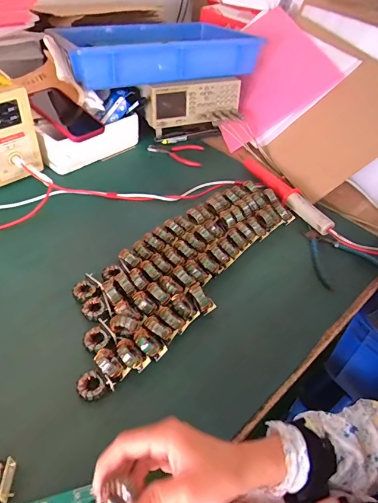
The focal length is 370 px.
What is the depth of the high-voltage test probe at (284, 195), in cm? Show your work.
Opposite edges: (247, 157), (328, 231)
Real span ~ 21.2 cm
Span in the image = sqrt((328 - 247)**2 + (231 - 157)**2) = 110 px
Depth = focal length * real span / span in the image = 370 * 21.2 / 110 = 71.3 cm
